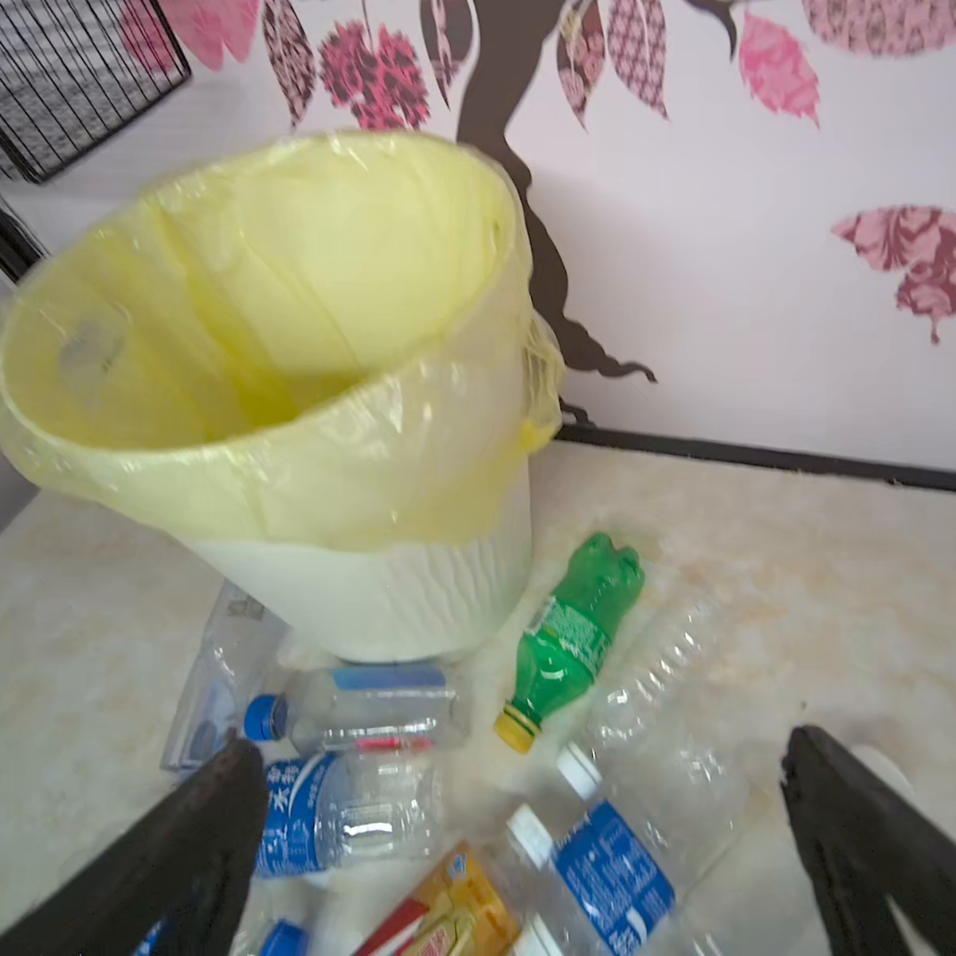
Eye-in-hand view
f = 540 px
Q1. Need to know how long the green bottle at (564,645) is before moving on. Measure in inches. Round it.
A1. about 6in

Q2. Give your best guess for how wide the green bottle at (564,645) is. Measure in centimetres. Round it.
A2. about 6cm

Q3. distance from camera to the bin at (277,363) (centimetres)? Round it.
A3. about 44cm

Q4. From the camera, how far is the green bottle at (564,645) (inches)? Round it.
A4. about 15in

